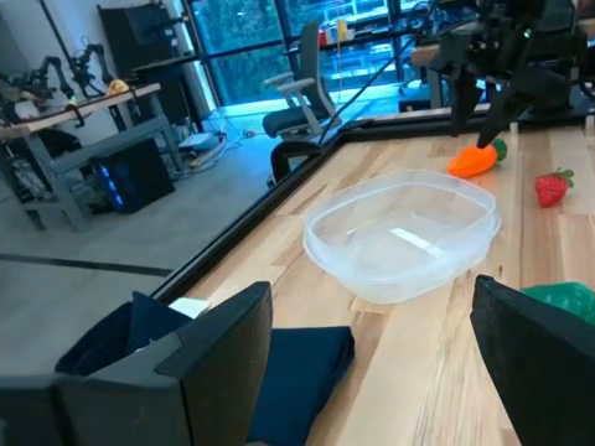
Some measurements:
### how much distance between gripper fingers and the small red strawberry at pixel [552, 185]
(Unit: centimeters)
39

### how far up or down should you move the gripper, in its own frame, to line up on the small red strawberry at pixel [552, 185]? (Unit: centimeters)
down 5

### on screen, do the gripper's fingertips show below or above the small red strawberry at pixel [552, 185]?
below

